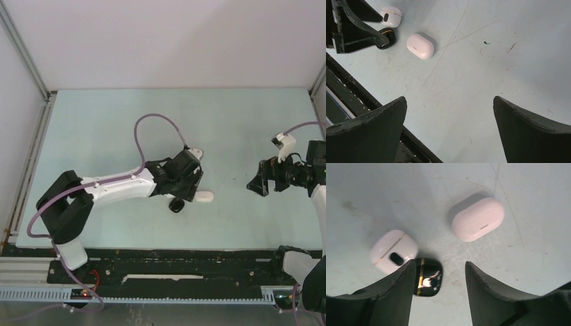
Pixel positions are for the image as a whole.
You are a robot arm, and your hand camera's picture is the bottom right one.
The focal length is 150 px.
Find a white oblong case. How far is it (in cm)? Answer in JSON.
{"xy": [478, 219], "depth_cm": 17.9}
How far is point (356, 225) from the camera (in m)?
0.179
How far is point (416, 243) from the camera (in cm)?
19.4
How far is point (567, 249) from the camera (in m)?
0.229
